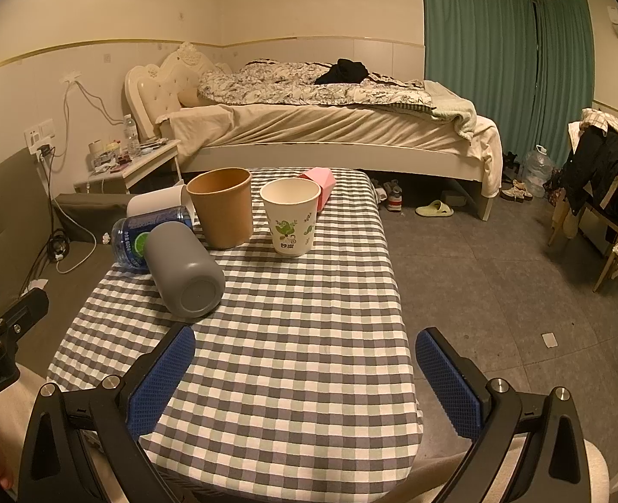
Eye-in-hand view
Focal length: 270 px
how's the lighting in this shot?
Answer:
warm, somewhat dim indoor light
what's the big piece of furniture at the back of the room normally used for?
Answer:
sleeping or lying down
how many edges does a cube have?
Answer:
12
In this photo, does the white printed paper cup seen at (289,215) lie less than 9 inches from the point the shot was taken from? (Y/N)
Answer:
N.
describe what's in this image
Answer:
A two-jawed gripper faces a checkered cloth-covered table holding paper cups, bottles and a pink object, with an unmade bed and green curtains behind it.
